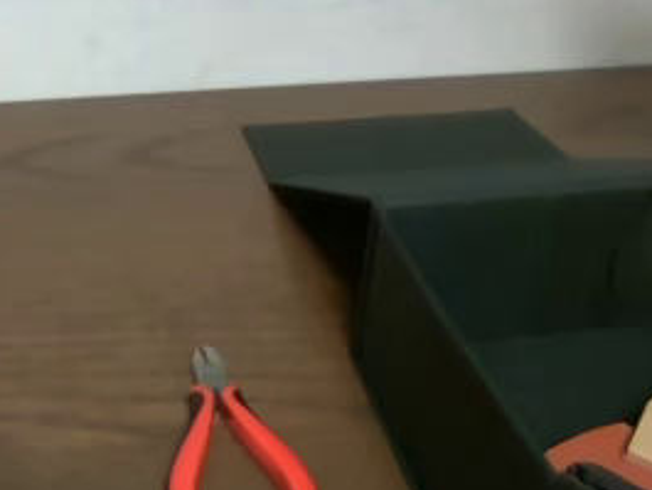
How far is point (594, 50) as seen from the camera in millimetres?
680

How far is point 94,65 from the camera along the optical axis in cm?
57.1

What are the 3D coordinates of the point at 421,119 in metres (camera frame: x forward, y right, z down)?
(0.587, 0.064, -0.089)

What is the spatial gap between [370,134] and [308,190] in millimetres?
133

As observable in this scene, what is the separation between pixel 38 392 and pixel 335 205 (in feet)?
0.713

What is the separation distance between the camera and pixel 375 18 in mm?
613

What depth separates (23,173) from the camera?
482mm

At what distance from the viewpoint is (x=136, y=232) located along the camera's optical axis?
44.1 centimetres

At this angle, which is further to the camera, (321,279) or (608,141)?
(608,141)

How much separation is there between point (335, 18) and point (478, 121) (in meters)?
0.128

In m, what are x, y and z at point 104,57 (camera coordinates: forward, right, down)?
(0.570, -0.163, -0.139)

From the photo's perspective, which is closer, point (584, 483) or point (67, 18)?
point (584, 483)

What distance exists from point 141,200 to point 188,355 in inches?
5.52

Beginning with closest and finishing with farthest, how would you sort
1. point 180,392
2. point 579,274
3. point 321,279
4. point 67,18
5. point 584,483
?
point 584,483, point 180,392, point 579,274, point 321,279, point 67,18

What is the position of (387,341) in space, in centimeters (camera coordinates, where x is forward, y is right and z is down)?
(33.0, 2.2, 3.8)

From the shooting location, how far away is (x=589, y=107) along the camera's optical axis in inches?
24.69

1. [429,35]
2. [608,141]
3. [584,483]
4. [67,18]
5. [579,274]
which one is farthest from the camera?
[429,35]

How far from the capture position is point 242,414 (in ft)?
1.038

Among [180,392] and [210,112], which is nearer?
[180,392]

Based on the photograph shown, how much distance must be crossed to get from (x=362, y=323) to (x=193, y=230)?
5.29 inches

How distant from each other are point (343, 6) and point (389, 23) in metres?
0.040

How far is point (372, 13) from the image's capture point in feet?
2.001

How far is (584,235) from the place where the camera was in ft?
1.199
